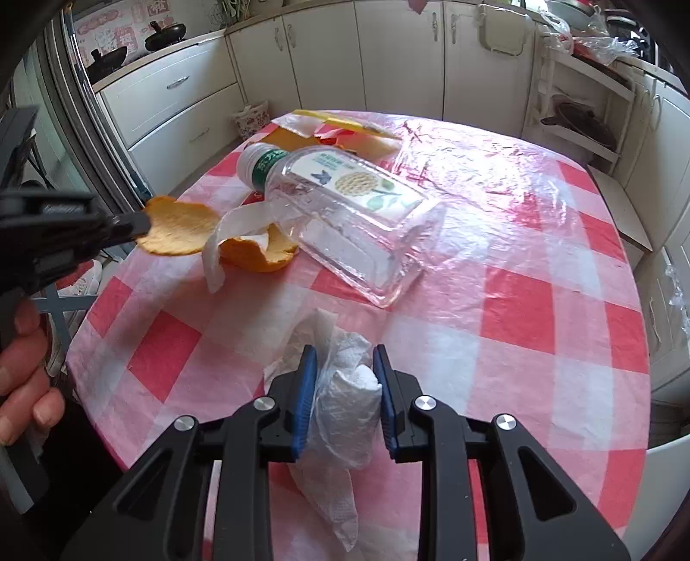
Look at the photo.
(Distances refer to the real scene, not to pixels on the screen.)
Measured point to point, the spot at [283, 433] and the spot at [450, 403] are 8.9cm apart.
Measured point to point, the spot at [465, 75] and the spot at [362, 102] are 51.2cm apart.
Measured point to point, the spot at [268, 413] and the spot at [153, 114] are 136.3cm apart.
